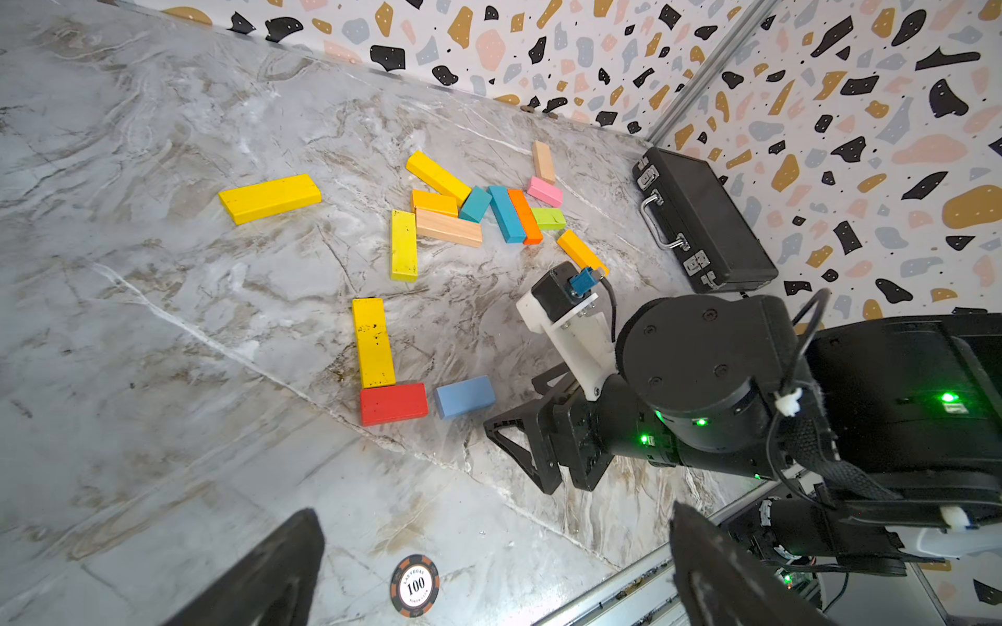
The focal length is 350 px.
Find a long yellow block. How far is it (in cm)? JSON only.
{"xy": [422, 166], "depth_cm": 48.3}
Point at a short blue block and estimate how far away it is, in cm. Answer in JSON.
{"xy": [464, 396], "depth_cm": 36.0}
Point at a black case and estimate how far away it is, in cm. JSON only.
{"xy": [715, 244], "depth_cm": 62.4}
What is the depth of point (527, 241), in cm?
51.7
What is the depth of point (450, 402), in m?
0.35
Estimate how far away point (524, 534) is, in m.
0.34
